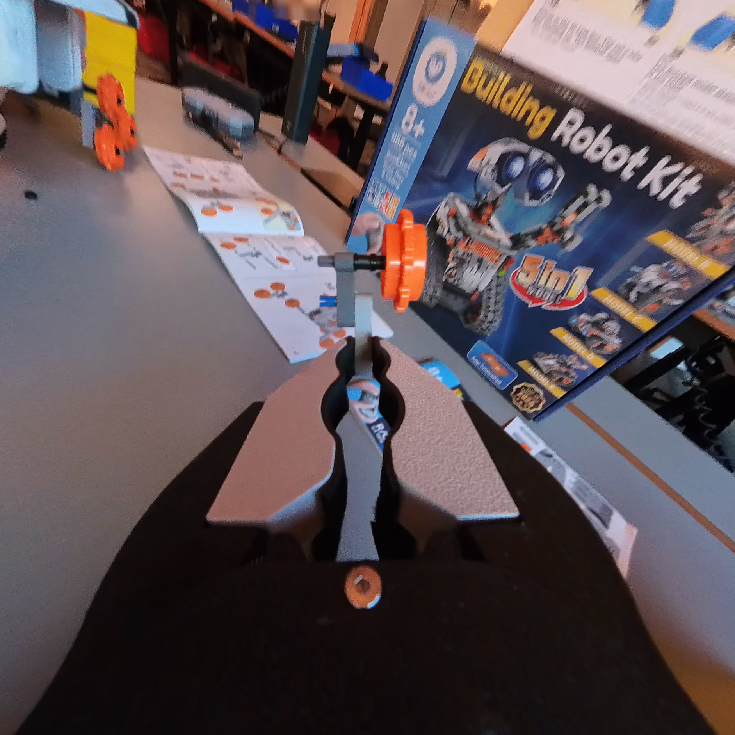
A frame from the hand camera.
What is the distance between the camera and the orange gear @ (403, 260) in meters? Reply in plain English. That's 0.116 m.
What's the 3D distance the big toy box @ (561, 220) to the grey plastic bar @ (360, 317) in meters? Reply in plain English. About 0.217 m apart.
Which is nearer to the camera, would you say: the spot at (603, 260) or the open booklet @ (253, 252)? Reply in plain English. The spot at (603, 260).
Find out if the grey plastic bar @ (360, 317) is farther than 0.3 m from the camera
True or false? false
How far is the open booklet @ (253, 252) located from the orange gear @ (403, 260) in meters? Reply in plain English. About 0.252 m apart.
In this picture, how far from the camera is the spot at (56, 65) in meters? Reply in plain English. Approximately 0.187 m.
